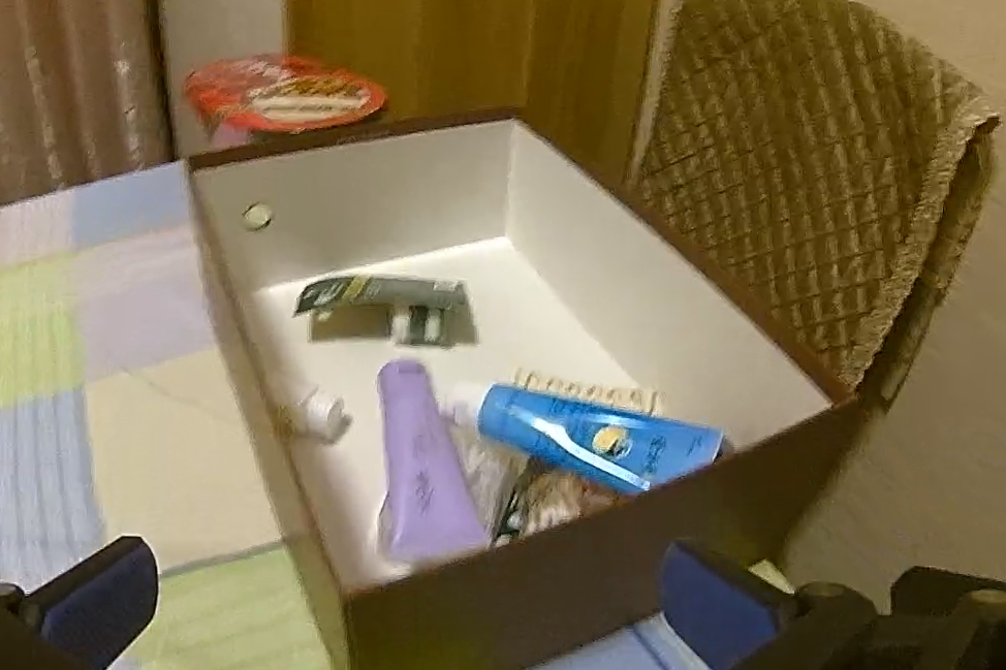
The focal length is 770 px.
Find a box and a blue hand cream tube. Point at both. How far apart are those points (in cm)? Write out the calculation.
Box: at (578, 288), depth ≈ 51.4 cm
Blue hand cream tube: at (624, 450), depth ≈ 34.9 cm
Gap in the image plane ≈ 9.1 cm
Depth gap = 51.4 - 34.9 = 16.5 cm
Total distance = sqrt(gap in the image plane^2 + depth gap^2) = sqrt(9.1^2 + 16.5^2) = 18.8 cm
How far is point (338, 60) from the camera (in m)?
0.752
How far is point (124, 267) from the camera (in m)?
0.564
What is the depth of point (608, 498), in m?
0.352
